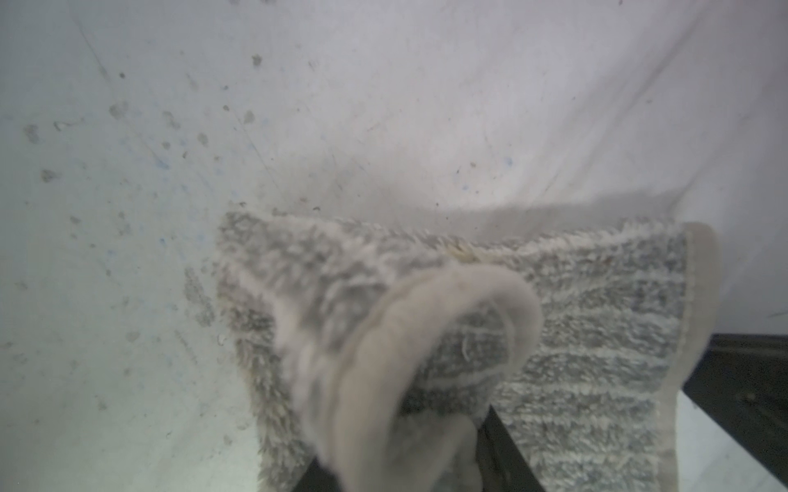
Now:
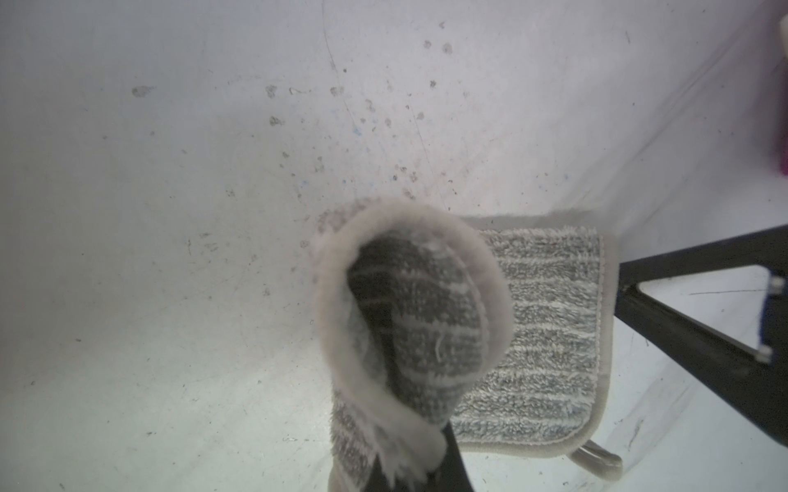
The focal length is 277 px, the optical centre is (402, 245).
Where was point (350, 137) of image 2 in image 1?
[155, 174]
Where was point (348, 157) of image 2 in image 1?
[159, 204]
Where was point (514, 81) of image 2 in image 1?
[390, 20]
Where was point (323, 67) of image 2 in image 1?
[90, 79]
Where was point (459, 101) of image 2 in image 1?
[304, 79]
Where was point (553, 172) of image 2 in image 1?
[486, 159]
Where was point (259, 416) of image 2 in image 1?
out of view
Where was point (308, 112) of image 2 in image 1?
[88, 151]
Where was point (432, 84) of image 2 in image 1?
[256, 61]
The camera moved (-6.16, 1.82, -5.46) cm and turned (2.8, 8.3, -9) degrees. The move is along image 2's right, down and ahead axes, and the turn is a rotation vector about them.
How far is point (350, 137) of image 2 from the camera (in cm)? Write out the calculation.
In image 1: (155, 174)
Lens distortion: small
Without the rotation = (155, 174) rotated by (-2.8, -8.3, 9) degrees = (93, 132)
Parallax in x = 93 − 350 = -257 px
Pixels from centre = 93 − 402 = -309 px
Depth = (focal length × move right − pixels from centre × move ahead) / parallax = (277 × (-6.16) − (-309) × (-5.46)) / (-257) = (-1706.32 − 1687.14) / (-257) = -3393.46 / (-257) = 13.2 cm
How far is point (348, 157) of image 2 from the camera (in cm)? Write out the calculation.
In image 1: (159, 204)
Lens distortion: small
Without the rotation = (159, 204) rotated by (-2.8, -8.3, 9) degrees = (91, 166)
Parallax in x = 91 − 348 = -257 px
Pixels from centre = 91 − 402 = -311 px
Depth = (focal length × move right − pixels from centre × move ahead) / parallax = (277 × (-6.16) − (-311) × (-5.46)) / (-257) = (-1706.32 − 1698.06) / (-257) = -3404.38 / (-257) = 13.2 cm
